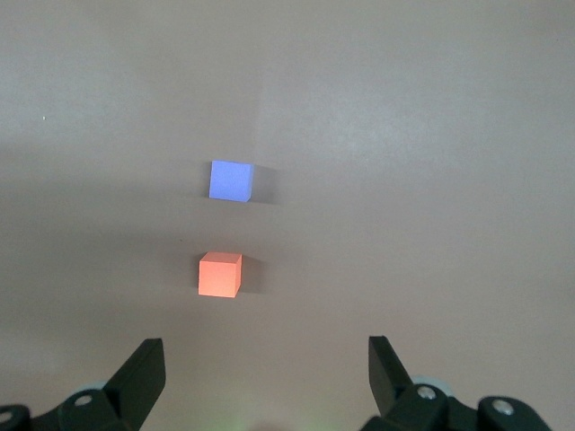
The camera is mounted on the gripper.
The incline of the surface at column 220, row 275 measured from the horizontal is 2 degrees.
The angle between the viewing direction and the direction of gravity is 11 degrees.
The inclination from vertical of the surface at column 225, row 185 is 89 degrees.
